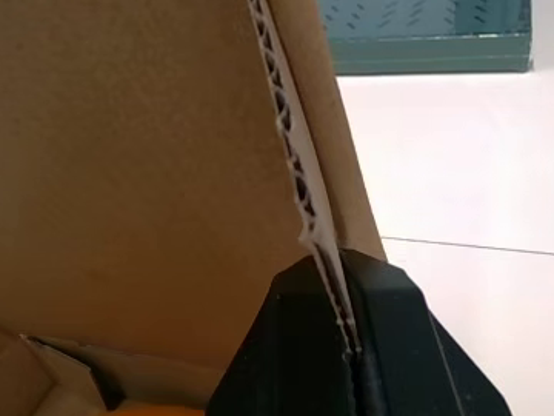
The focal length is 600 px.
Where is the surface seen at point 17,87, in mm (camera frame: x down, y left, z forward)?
(-20, 43, 98)

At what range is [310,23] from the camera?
0.240 ft

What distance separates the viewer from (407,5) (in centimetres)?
50.6

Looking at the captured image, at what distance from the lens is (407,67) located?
1.551 ft

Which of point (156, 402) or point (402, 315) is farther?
point (156, 402)

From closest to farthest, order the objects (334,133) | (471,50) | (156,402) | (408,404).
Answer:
(408,404) → (334,133) → (156,402) → (471,50)

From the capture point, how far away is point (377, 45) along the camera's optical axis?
47.0 cm

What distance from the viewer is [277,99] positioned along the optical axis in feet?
0.23

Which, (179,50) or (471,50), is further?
(471,50)

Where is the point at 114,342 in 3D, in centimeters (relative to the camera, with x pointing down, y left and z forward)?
(5.6, 6.7, 24.7)

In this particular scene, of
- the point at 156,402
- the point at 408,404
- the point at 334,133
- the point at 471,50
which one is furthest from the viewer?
the point at 471,50

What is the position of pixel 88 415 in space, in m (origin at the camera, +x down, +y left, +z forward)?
(0.098, 0.090, 0.284)

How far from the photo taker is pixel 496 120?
0.41 m

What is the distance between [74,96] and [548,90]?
1.321ft

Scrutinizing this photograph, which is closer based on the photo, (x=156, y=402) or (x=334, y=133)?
(x=334, y=133)

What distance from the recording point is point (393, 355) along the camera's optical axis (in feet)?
0.22

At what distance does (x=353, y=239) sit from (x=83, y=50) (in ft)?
0.16

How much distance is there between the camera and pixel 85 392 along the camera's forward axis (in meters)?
0.28

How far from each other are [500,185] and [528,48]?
0.14 m

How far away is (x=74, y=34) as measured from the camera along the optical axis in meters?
0.09

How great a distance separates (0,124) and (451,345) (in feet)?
0.28

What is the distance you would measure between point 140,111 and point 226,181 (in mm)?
19
